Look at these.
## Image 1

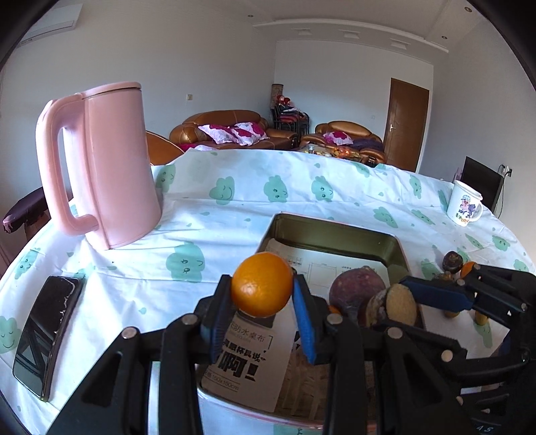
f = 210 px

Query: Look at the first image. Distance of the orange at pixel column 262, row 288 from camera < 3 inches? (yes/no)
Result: no
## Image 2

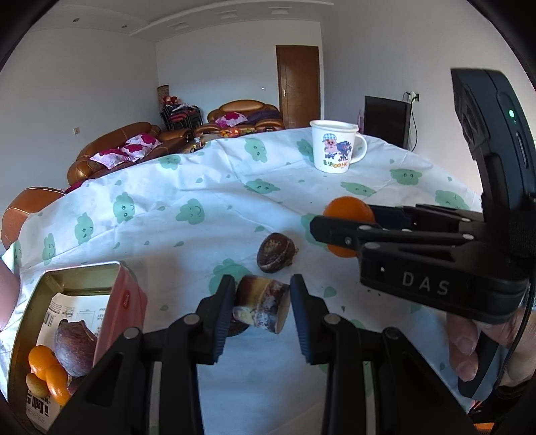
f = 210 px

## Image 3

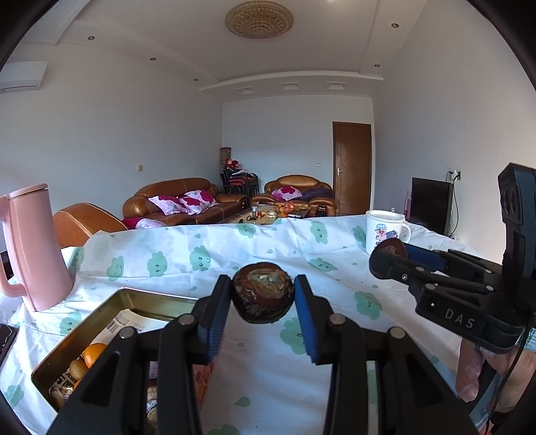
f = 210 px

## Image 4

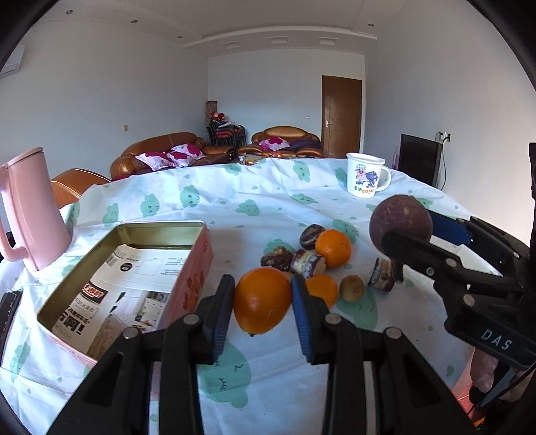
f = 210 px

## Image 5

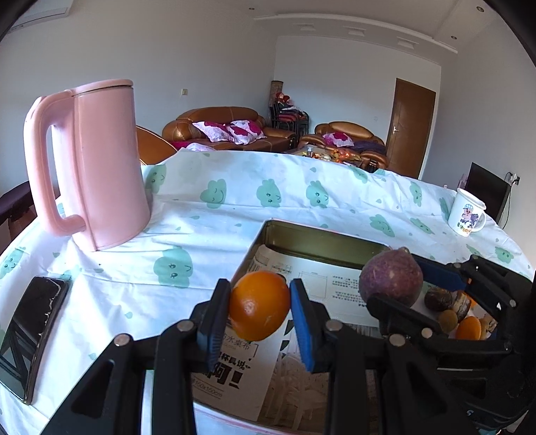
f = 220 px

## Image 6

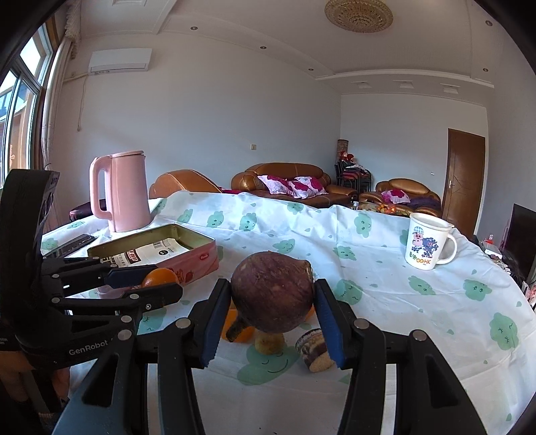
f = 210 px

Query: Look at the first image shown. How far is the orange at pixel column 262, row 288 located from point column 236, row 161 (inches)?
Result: 12.7 inches
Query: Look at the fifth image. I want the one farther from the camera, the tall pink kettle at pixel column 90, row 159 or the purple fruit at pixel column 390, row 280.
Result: the tall pink kettle
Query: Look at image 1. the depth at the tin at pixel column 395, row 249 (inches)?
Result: 7.7 inches
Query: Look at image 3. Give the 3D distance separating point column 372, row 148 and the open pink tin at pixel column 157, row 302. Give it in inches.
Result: 186.2 inches
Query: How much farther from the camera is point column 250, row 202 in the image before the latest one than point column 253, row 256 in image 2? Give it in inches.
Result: 6.0 inches
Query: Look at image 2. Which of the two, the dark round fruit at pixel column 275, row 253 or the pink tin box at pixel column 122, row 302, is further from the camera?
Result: the dark round fruit
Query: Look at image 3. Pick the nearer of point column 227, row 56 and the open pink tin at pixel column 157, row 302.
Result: the open pink tin at pixel column 157, row 302
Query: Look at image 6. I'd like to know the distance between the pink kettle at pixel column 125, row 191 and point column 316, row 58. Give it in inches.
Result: 151.1 inches
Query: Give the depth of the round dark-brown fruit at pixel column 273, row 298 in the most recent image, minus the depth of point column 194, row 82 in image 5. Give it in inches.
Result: -91.6 inches
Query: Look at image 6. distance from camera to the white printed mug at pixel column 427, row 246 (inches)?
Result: 12.2 inches
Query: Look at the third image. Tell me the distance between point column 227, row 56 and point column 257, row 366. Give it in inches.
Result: 146.7 inches
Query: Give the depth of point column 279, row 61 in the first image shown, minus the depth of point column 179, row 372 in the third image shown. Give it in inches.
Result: 137.4 inches
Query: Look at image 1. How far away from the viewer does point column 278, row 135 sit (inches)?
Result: 128.5 inches
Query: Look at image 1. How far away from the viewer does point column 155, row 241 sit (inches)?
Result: 9.5 inches
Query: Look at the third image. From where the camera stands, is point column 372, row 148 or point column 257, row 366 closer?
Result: point column 257, row 366
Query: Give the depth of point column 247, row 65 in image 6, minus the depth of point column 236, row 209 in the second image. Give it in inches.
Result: 84.9 inches
